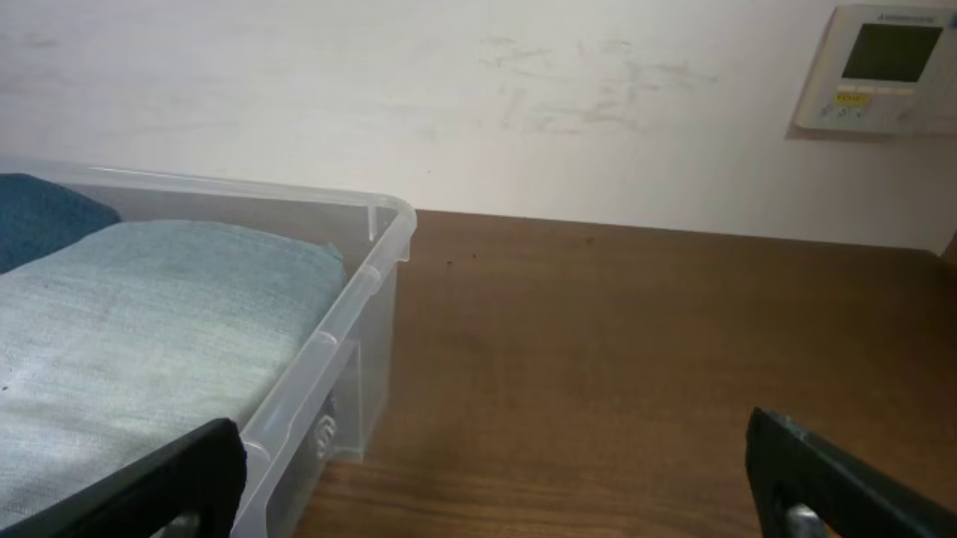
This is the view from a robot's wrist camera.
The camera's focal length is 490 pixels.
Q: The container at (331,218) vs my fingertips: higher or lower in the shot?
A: Higher.
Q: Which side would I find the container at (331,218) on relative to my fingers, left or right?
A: Left.
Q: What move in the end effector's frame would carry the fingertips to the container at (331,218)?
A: Left 9.2 centimeters, down 2.9 centimeters, forward 22.0 centimeters.
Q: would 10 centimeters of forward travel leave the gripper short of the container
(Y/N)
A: Y.
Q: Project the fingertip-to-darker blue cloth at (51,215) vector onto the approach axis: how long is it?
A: 19.5 centimeters.
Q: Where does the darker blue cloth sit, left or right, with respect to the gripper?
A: Left.
